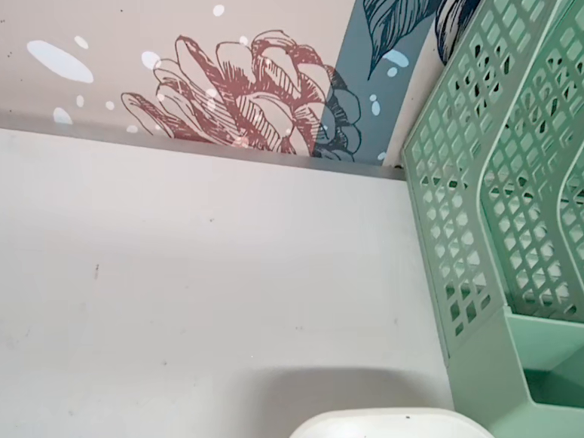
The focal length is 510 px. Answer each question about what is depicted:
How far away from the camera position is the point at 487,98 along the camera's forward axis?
455mm

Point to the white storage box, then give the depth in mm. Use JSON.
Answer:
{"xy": [390, 422], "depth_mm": 346}

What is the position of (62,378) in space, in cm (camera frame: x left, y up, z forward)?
(17.1, -11.1, 36.1)

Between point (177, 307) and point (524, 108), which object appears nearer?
point (177, 307)

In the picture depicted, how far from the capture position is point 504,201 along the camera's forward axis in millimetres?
531

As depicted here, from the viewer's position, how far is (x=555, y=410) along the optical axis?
345 millimetres

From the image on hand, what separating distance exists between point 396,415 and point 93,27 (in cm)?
42.6

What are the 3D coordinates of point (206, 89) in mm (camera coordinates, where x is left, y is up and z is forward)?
(94, 130, 546)

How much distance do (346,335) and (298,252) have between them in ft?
0.29

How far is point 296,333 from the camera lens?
43.3 centimetres

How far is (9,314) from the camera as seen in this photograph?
1.250 feet

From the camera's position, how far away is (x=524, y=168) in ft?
1.70

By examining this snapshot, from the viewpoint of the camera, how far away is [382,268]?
19.74 inches

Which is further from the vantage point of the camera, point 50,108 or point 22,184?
point 50,108

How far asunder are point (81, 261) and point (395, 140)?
0.38m

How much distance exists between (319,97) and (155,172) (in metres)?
0.20

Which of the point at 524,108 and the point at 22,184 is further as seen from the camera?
the point at 524,108

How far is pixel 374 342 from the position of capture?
44.7 cm
